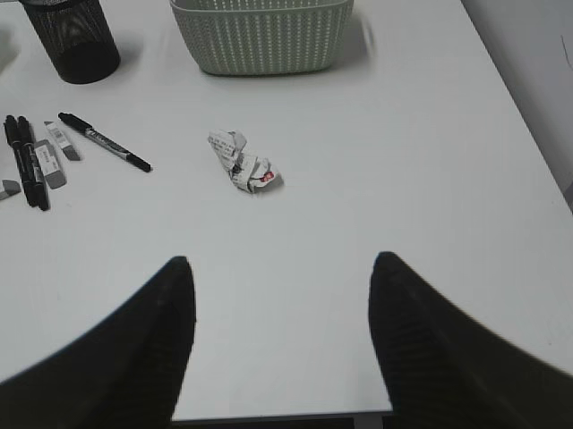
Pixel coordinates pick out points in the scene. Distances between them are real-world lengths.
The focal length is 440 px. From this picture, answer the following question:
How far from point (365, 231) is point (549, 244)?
152 millimetres

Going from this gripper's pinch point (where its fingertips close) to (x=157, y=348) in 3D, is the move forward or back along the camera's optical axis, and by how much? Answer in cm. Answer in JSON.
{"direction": "back", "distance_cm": 3.1}

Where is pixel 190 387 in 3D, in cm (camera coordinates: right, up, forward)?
(-6.9, -13.4, 31.3)

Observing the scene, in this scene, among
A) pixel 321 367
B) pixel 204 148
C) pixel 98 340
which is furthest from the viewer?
pixel 204 148

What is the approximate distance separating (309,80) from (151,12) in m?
0.27

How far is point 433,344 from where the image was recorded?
0.08 metres

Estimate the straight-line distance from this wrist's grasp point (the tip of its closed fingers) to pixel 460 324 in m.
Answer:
0.05

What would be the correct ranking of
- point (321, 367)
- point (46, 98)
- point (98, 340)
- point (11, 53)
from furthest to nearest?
1. point (11, 53)
2. point (46, 98)
3. point (321, 367)
4. point (98, 340)

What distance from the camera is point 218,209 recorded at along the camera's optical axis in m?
0.41

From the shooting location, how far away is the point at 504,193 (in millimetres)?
406

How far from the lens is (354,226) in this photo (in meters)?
0.39

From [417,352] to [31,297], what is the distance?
36.1 cm

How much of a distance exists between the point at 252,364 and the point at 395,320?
245mm

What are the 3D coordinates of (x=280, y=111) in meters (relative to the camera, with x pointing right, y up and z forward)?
(-0.009, 0.096, 0.486)

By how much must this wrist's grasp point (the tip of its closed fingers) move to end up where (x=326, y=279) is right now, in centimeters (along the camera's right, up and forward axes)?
(3.2, -4.1, 23.8)

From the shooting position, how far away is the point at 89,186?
42.8 centimetres

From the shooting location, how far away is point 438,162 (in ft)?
1.42

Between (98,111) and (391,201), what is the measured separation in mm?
336

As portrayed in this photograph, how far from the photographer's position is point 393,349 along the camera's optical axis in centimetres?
10.2

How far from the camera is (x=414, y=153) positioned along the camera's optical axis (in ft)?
1.45

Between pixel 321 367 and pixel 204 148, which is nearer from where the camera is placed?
pixel 321 367

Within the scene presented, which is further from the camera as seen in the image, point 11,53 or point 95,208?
point 11,53

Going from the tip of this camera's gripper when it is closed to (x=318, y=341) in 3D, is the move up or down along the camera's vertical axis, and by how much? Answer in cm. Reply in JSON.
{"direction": "down", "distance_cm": 8.2}

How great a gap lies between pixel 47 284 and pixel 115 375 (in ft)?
1.13

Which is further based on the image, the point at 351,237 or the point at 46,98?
the point at 46,98

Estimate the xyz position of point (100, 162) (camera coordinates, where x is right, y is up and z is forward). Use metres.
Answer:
(-0.190, 0.037, 0.447)

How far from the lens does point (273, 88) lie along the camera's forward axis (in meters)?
0.51
